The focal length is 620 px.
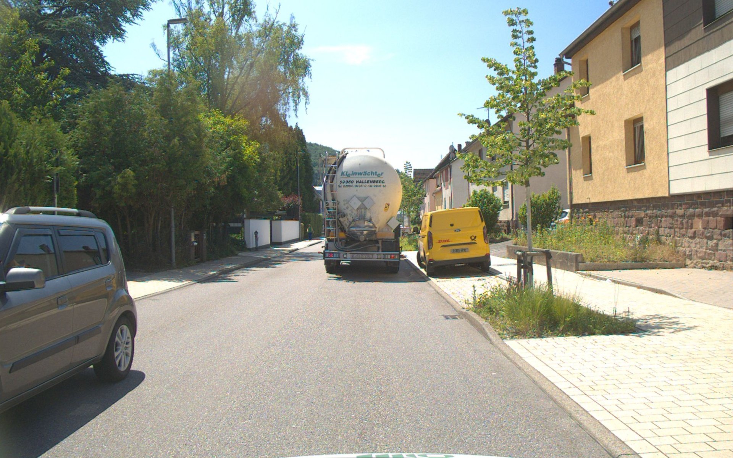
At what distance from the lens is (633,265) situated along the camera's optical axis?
1641 cm

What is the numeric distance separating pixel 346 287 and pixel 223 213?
1430 cm

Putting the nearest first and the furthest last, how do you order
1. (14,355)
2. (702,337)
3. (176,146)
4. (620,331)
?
(14,355) → (702,337) → (620,331) → (176,146)

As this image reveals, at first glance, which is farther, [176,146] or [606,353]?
[176,146]

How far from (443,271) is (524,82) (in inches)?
437

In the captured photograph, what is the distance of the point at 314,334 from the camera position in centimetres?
895

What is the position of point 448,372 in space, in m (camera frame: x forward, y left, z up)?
(6.59, -0.81, -1.50)

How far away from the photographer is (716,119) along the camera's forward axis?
14766 mm

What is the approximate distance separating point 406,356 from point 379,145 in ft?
40.2

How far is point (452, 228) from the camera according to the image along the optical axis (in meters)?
18.5

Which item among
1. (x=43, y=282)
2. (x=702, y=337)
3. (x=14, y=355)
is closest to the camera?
(x=14, y=355)

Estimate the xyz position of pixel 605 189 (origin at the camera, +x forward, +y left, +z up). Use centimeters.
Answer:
(2146, -812, 120)

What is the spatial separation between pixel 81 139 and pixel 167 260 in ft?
14.9

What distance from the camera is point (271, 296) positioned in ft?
44.9

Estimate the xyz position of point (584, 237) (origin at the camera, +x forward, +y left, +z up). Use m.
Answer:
(19.71, -6.77, -0.37)

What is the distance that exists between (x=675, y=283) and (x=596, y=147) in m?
10.6

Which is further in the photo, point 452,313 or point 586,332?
point 452,313

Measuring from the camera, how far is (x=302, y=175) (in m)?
73.2

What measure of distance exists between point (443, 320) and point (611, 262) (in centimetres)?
820

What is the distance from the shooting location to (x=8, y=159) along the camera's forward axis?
11.8m

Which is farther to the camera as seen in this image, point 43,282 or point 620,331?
point 620,331

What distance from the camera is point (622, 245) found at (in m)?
17.5

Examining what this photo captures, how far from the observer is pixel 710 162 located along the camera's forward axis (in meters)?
14.8
